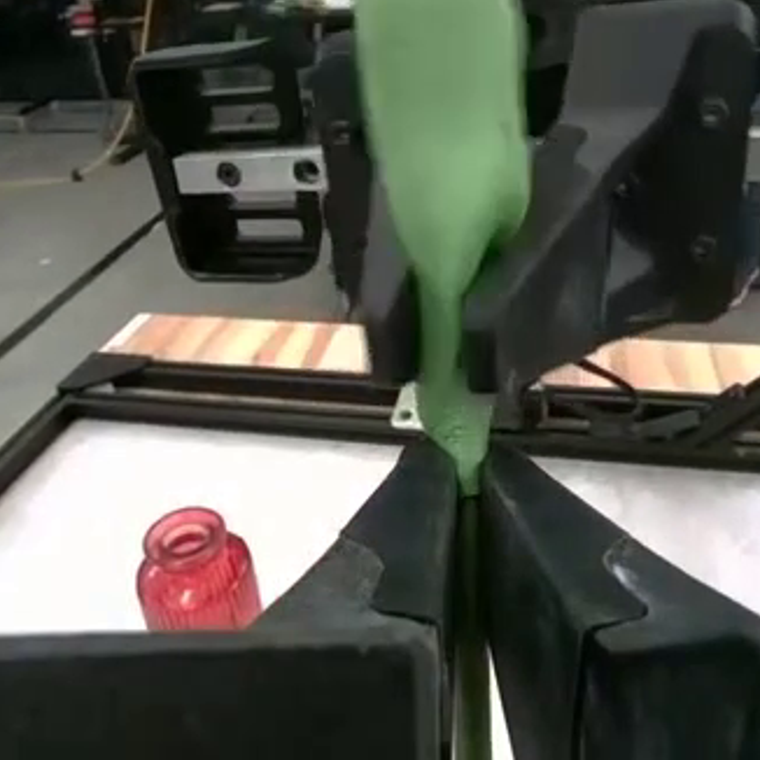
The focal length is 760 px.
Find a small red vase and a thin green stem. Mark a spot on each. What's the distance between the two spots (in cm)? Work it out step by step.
Small red vase: pixel (194, 574), depth ≈ 31.8 cm
Thin green stem: pixel (455, 439), depth ≈ 10.2 cm
Gap across the image ≈ 12.4 cm
Depth gap = 31.8 - 10.2 = 21.6 cm
Straight-line distance = sqrt(gap across the image^2 + depth gap^2) = sqrt(12.4^2 + 21.6^2) = 24.9 cm
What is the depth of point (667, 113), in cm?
12.7
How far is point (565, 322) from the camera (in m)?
0.120
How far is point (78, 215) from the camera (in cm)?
345.1
